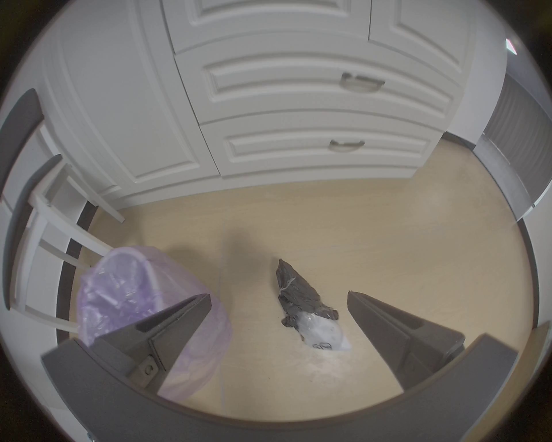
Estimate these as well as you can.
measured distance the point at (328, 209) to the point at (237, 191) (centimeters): 32.6
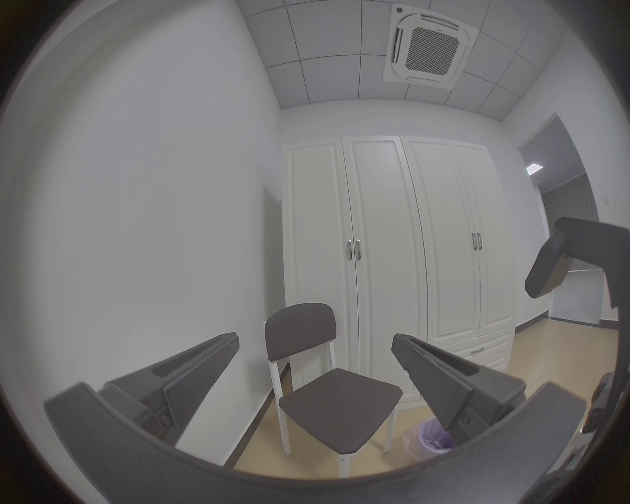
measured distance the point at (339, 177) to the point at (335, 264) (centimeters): 51.2
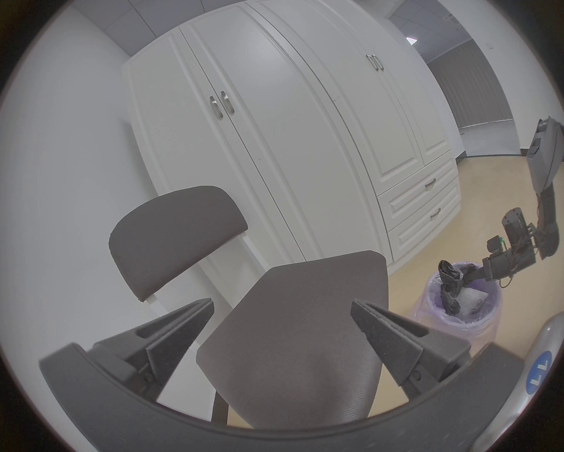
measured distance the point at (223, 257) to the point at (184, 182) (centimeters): 33.0
